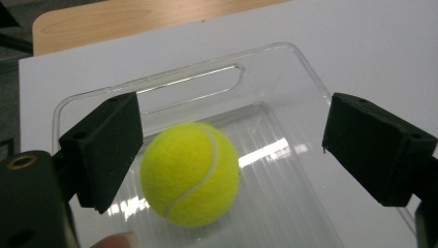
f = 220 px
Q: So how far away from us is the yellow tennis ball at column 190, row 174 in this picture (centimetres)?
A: 12.2
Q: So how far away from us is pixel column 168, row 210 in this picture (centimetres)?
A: 12.5
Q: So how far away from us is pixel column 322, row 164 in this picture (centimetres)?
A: 19.3
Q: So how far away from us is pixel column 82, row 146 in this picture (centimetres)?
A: 6.4
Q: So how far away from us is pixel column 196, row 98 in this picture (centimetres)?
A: 21.7
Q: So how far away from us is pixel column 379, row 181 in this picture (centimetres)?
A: 7.2
